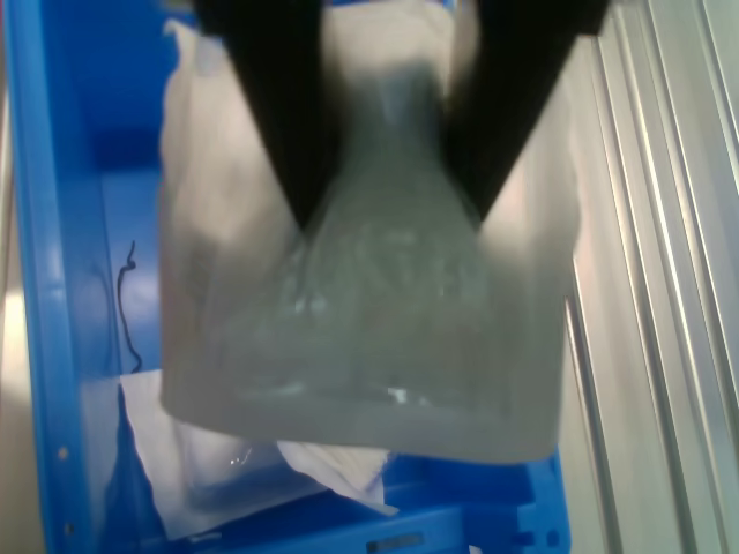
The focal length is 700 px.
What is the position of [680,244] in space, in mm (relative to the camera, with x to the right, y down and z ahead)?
(178, -15, 407)

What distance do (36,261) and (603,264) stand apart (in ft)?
0.960

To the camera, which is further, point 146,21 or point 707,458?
point 707,458

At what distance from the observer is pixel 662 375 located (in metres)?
0.381

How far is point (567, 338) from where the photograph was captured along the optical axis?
377 mm

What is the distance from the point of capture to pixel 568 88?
0.421 meters

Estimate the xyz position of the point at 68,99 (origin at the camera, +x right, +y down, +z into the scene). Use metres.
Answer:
(-0.113, -0.064, 0.266)

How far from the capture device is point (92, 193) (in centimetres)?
30.7

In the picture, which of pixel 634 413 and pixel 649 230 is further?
pixel 649 230

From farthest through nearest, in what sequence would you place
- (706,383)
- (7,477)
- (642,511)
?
(706,383) → (642,511) → (7,477)

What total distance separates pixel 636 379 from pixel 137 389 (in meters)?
0.252

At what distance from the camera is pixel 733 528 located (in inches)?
14.38

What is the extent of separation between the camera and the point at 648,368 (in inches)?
14.98

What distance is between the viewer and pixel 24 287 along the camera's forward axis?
0.204m

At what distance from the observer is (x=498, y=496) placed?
24.7cm

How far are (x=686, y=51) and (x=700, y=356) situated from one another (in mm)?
196

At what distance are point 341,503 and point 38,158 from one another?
178 millimetres
